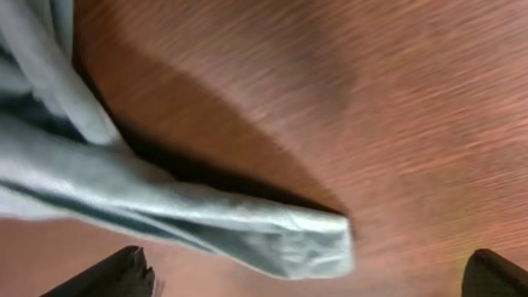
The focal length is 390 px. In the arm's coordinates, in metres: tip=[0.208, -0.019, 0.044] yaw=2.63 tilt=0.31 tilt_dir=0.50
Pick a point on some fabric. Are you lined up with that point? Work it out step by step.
Fabric: at (28, 159)
Going straight down, the gripper lands at: (334, 122)
Error right in the image ≈ -0.123 m
Error up in the image ≈ -0.024 m
Image right, in the arm's axes = (cos(yaw), sin(yaw)) = (cos(2.63), sin(2.63)) = (-0.872, 0.490)
Image up, in the arm's axes = (-sin(yaw), cos(yaw)) = (-0.490, -0.872)
Move = error right · image right + error up · image up = -0.123 · (-0.872, 0.490) + (-0.024) · (-0.490, -0.872) = (0.119, -0.039) m
New position = tip + move = (0.208, -0.019) + (0.119, -0.039) = (0.327, -0.058) m
Distance to move = √(0.119² + (-0.039)²) = 0.125 m
Lined up (within 0.02 m)? 0.125 ≥ 0.02, so no
